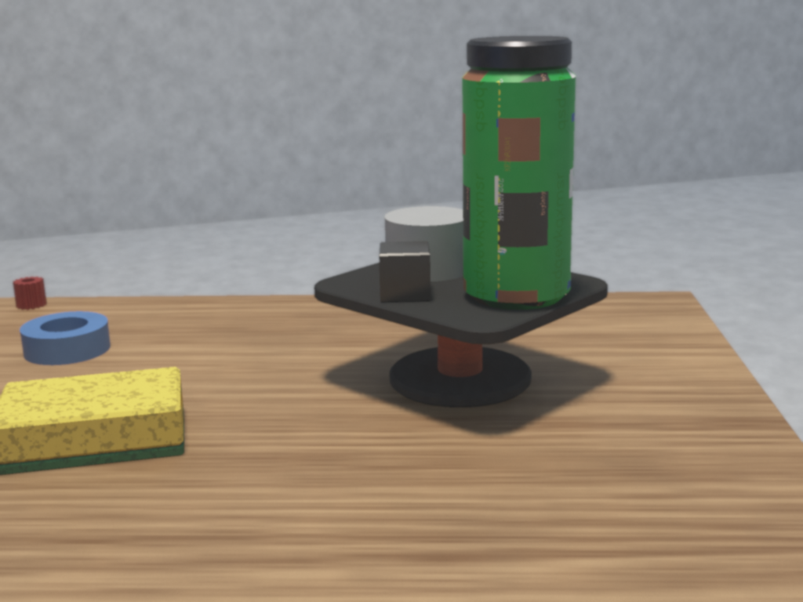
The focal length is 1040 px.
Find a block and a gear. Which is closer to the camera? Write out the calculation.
Block: at (405, 271), depth: about 59.3 cm
Gear: at (30, 292), depth: about 81.0 cm
Comparison: 59.3 < 81.0
Closer to the camera: block
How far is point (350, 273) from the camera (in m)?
0.660
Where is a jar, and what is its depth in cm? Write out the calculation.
Position in the image: (517, 170)
Edge pixels: (519, 35), (519, 309)
Apparent span = 309 - 35 = 274 px
Actual span: about 14.7 cm
Distance = focal length * actual span / apparent span = 1040 * 14.7 / 274 = 55.8 cm
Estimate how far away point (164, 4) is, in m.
3.628
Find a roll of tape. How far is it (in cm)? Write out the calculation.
Position in the image: (62, 344)
Edge pixels: (22, 343), (108, 333)
Apparent span = sqrt((108 - 22)^2 + (343 - 333)^2) = 87 px
Actual span: about 5.6 cm
Distance = focal length * actual span / apparent span = 1040 * 5.6 / 87 = 66.9 cm
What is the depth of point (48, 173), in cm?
368.0
